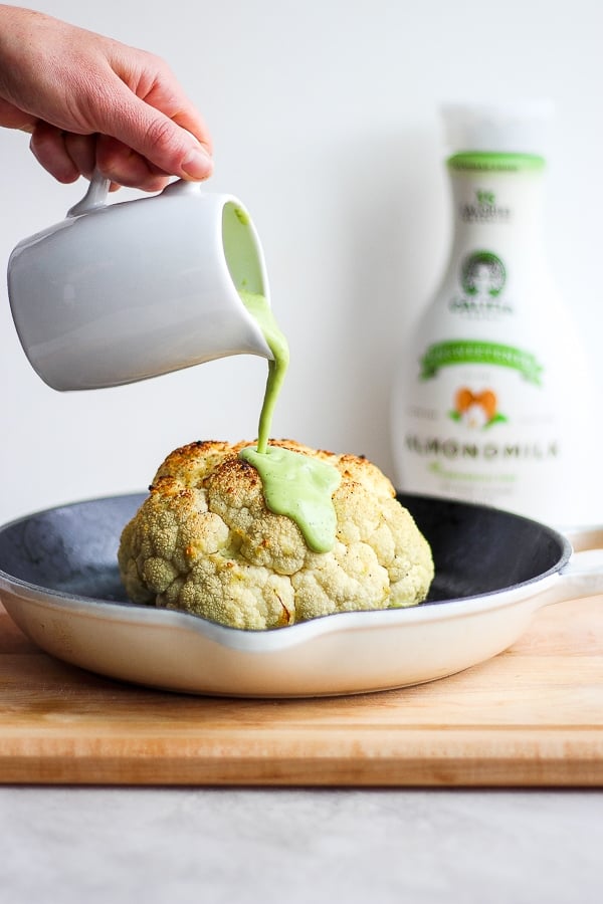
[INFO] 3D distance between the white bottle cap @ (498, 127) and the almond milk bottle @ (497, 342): 11.7 centimetres.
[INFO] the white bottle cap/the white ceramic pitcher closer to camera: The white ceramic pitcher.
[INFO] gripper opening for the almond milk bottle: 9.5 centimetres.
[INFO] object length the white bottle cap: 5.8 centimetres.
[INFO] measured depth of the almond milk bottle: 93.7 centimetres.
